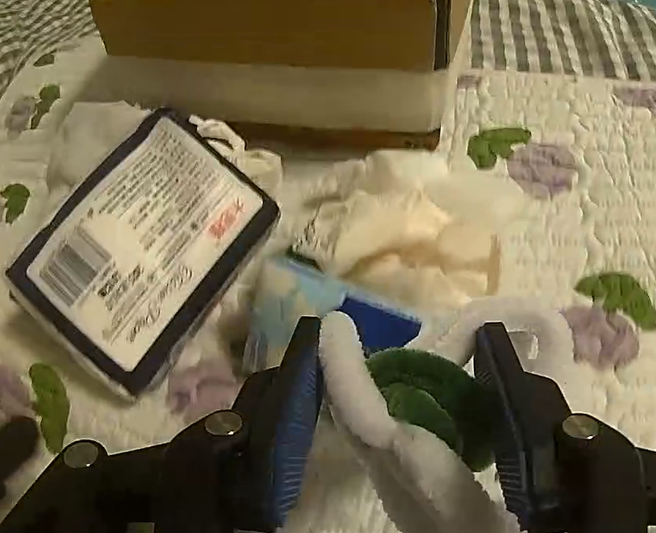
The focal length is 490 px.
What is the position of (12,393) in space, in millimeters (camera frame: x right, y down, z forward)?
(-175, 74, 220)

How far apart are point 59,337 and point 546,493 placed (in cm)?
19.5

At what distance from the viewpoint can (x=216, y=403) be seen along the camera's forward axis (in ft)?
0.70

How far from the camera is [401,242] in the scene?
0.21 metres

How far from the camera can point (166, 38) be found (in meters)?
0.24

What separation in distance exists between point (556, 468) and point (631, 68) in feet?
1.20

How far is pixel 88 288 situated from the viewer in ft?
0.63

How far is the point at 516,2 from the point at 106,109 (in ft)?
1.15

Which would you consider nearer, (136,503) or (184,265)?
(136,503)

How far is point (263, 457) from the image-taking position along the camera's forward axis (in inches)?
3.04

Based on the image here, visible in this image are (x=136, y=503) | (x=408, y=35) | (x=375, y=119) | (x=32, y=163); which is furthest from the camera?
(x=32, y=163)

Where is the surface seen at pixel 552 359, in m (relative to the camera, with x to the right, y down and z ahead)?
(0.063, 0.028, 0.127)

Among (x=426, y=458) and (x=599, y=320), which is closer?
(x=426, y=458)

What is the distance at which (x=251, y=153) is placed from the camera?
258 mm

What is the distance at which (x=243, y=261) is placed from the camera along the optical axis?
0.23 metres

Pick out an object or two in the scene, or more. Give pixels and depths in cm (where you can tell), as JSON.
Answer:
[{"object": "cream cloth", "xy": [426, 230], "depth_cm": 21.2}, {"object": "large navy-edged tissue pack", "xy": [143, 230], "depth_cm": 20.5}, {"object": "small blue tissue pack", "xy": [324, 301]}]

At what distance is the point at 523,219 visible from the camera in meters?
0.26

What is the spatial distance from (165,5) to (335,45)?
97 millimetres
